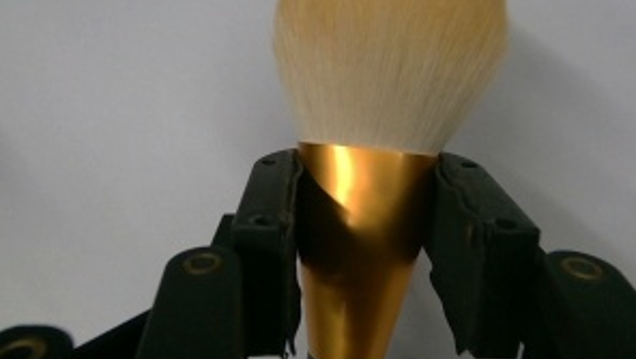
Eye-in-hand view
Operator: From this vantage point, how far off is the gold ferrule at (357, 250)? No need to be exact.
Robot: Around 8 centimeters.
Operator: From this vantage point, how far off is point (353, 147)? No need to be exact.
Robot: Around 8 centimeters.
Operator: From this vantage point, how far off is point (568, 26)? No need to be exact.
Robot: Around 15 centimeters.
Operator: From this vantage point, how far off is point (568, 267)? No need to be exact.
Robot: Around 7 centimeters.
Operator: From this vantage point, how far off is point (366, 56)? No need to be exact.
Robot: Around 7 centimeters.
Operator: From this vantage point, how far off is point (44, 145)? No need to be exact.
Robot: Around 17 centimeters.
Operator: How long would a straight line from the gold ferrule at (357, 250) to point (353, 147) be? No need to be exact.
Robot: Around 2 centimeters.
